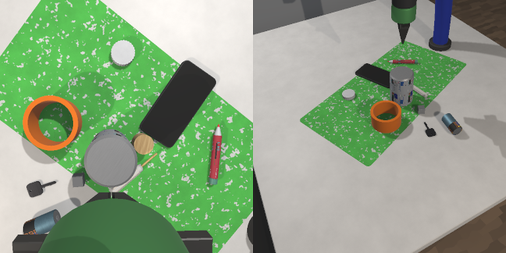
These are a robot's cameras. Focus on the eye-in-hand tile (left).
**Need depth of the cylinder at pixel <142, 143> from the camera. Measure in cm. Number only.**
33.1

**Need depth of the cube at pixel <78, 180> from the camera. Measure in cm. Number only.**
33.5

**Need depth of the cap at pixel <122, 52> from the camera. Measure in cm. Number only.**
33.8

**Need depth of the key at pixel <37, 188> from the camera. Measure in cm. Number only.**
34.5

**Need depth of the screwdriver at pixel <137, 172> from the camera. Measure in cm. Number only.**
35.1

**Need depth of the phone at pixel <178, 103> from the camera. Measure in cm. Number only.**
35.8

